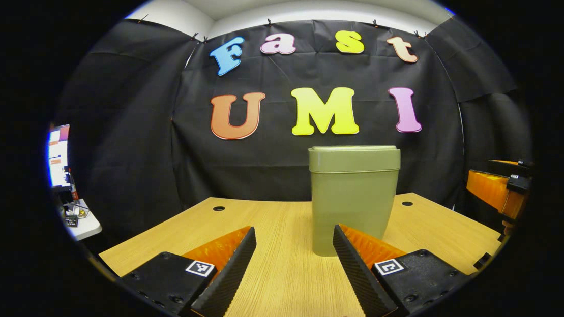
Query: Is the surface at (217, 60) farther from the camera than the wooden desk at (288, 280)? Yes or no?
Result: yes
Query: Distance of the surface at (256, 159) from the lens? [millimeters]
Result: about 757 mm
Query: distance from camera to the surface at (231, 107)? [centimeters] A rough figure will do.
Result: about 77 cm
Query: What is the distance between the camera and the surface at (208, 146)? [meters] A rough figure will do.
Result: about 0.77 m
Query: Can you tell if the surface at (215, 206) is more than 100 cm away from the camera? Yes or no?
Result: no
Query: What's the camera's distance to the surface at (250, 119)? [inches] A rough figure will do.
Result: about 30 in
